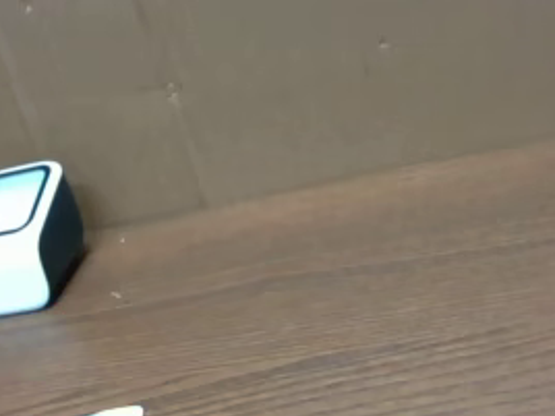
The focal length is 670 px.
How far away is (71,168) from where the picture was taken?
2.158 ft

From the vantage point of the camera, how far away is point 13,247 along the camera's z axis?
53.5cm

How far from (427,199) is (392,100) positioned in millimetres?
100

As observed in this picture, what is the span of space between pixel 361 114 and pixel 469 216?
147 millimetres

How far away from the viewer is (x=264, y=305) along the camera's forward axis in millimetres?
471

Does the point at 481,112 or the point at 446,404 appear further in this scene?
the point at 481,112

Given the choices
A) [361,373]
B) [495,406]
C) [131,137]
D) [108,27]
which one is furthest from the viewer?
[131,137]

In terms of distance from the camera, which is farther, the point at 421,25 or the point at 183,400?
the point at 421,25

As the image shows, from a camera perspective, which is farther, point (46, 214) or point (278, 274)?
point (46, 214)

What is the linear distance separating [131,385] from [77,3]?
0.343 m

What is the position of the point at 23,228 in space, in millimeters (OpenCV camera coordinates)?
(-208, 17, 544)

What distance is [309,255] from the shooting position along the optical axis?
520 millimetres

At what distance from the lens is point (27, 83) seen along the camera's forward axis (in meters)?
0.622

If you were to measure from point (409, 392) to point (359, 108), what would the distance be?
30.7cm

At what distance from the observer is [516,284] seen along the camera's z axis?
1.381ft

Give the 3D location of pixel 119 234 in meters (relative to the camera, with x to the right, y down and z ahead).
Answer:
(-0.155, 0.026, 0.653)

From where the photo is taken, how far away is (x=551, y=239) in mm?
457

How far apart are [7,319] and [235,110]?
0.268m

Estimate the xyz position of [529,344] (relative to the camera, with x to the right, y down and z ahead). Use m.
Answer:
(0.138, 0.075, 0.370)

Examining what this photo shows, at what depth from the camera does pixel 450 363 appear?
0.372 m

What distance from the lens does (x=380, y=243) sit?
0.509 m

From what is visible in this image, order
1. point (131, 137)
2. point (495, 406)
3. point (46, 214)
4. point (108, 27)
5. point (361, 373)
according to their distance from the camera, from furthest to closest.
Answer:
point (131, 137)
point (108, 27)
point (46, 214)
point (361, 373)
point (495, 406)

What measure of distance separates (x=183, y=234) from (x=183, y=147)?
0.084 metres
